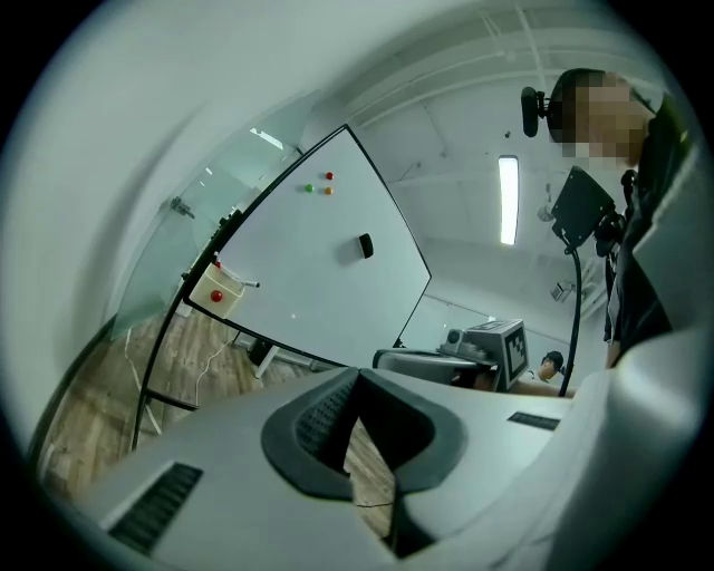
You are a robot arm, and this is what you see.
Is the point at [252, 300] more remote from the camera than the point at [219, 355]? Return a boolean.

false

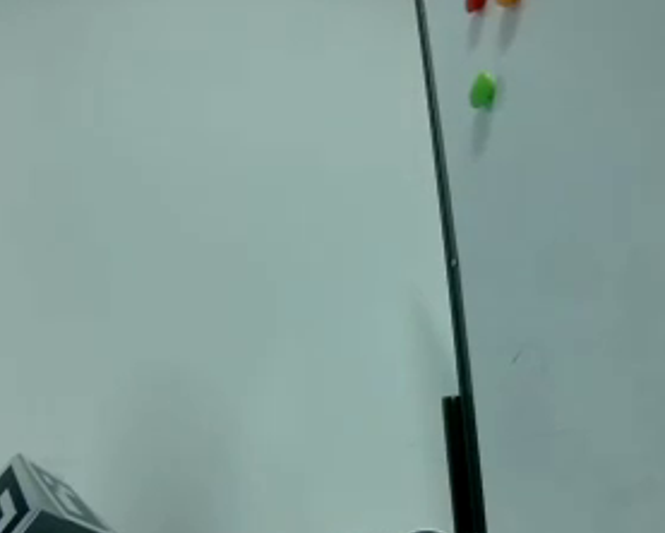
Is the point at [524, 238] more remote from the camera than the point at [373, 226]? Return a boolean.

false

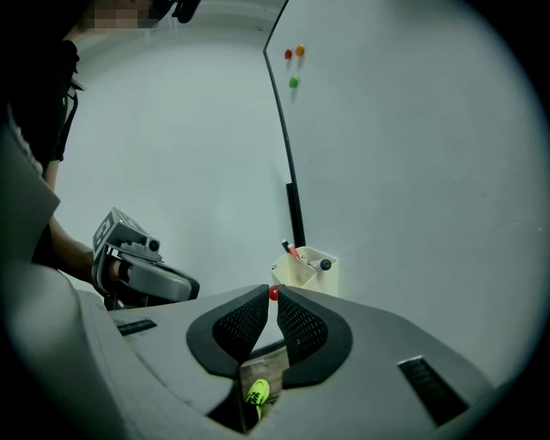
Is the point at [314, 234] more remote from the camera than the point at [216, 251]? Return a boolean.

false

